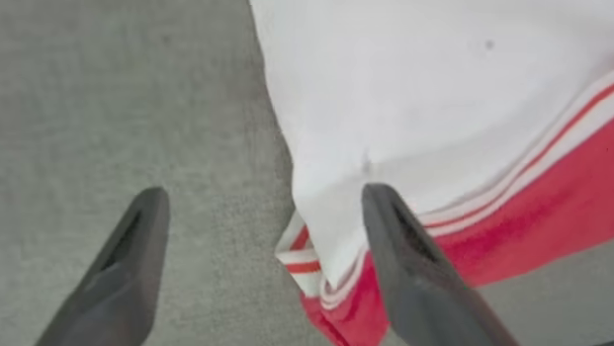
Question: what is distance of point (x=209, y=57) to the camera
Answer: From the lens, point (x=209, y=57) is about 0.130m away.

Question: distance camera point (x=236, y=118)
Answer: From where the picture was taken, point (x=236, y=118) is about 0.138m away.

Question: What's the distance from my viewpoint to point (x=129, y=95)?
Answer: The z-distance from the camera to point (x=129, y=95) is 0.131m.

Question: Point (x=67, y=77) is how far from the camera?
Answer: Looking through the camera, point (x=67, y=77) is about 0.126m away.

